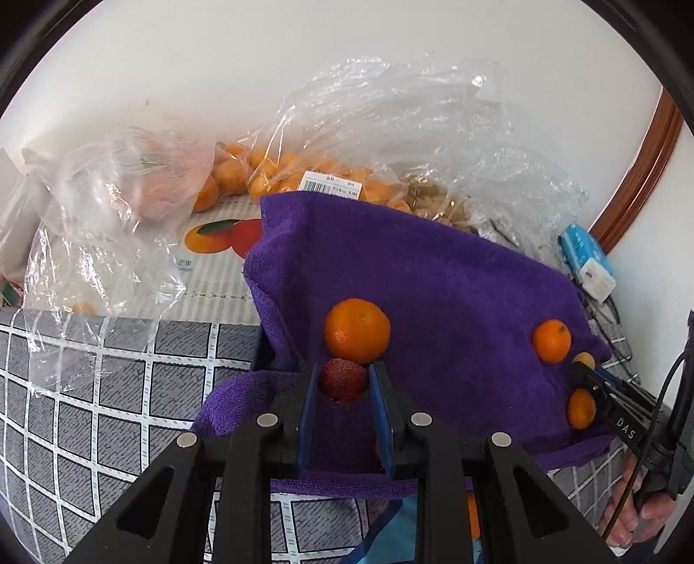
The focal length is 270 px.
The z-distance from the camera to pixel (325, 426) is 0.136 m.
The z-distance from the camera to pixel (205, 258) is 0.192 m.
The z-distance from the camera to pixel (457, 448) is 0.062 m.
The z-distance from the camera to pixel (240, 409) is 0.104 m.
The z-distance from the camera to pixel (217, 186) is 0.225 m.
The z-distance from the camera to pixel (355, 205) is 0.208 m.
